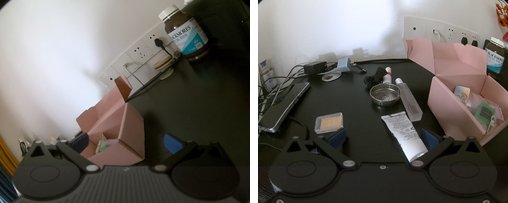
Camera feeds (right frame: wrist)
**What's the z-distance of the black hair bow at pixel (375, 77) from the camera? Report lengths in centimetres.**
22.4 centimetres.

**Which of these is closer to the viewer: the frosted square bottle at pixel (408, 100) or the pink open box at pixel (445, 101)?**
The pink open box.

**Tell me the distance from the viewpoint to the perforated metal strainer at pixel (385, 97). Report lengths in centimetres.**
21.7 centimetres.

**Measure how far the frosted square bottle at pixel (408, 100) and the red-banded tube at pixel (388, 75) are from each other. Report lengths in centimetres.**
9.1 centimetres.

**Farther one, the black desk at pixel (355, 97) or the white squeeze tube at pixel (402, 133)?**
The black desk.

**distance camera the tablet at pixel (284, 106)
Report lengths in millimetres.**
176 millimetres.

